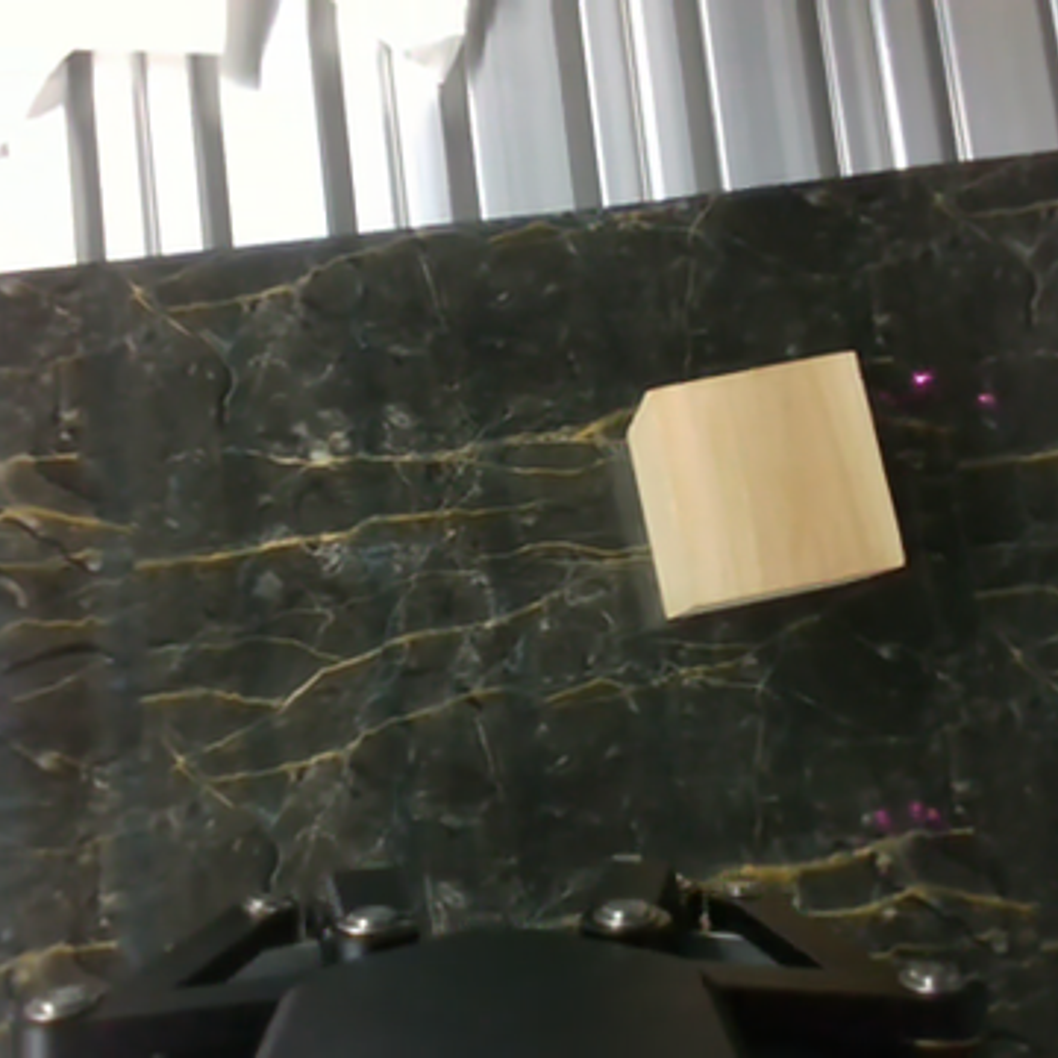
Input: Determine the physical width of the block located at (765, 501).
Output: 7.0 cm
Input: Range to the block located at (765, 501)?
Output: 35.7 cm
